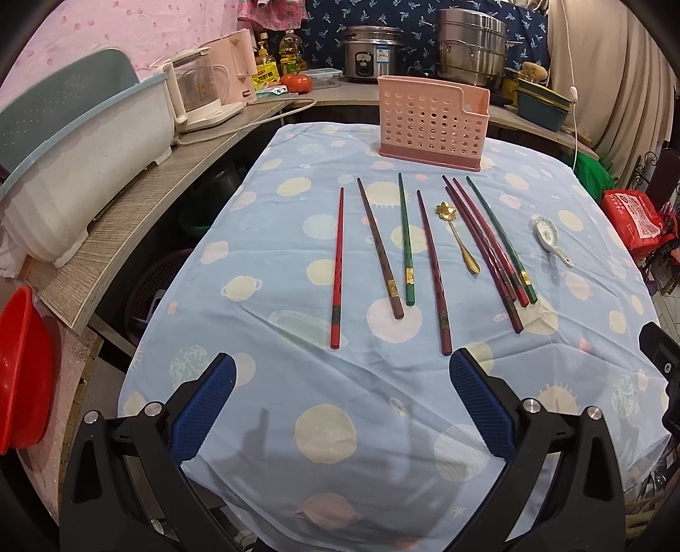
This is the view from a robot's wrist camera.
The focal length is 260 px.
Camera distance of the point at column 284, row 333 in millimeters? 224 millimetres
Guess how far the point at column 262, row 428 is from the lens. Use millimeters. 170 millimetres
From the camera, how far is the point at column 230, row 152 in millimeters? 630 millimetres
